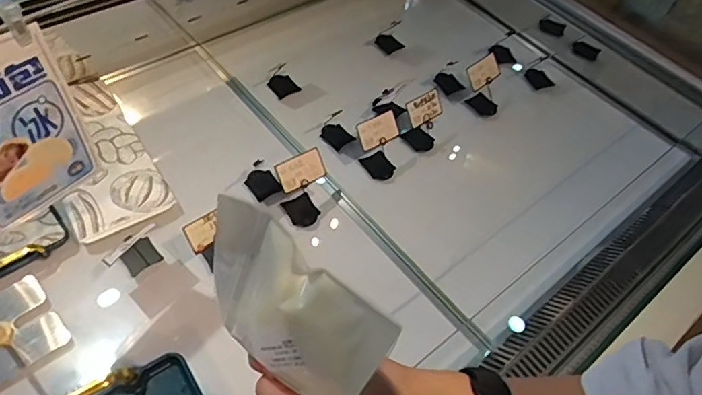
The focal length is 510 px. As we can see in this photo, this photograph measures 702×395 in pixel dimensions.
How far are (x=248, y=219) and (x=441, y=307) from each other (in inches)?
23.22

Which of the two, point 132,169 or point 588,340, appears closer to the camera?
point 588,340

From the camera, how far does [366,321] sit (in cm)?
27.0

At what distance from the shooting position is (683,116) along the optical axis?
1126 mm

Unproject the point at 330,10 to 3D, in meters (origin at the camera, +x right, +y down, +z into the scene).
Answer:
(-0.049, -0.450, 1.233)

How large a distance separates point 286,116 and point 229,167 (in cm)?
16.7

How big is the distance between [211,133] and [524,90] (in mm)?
703

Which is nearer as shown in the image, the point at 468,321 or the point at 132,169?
the point at 468,321

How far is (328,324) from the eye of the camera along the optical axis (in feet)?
0.90

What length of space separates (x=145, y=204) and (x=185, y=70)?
1.204 feet

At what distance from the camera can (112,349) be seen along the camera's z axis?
0.75 meters

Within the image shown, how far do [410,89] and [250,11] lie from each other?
21.02 inches

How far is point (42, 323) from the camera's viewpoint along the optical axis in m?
0.74

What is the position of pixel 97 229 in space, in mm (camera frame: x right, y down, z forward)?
(-409, 51, 826)

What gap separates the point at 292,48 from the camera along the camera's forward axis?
1282 millimetres

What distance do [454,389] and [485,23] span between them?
1.10m

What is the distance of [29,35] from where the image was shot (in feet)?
1.72

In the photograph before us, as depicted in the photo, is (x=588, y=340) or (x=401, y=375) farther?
(x=588, y=340)

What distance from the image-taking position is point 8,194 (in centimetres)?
56.7

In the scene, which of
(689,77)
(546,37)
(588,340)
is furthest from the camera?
(546,37)

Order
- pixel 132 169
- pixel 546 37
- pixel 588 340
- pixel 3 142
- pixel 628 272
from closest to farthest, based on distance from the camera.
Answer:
pixel 3 142 < pixel 588 340 < pixel 628 272 < pixel 132 169 < pixel 546 37

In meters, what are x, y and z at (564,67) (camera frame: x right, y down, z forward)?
(0.504, -0.307, 1.212)

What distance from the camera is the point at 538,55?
1.19 metres
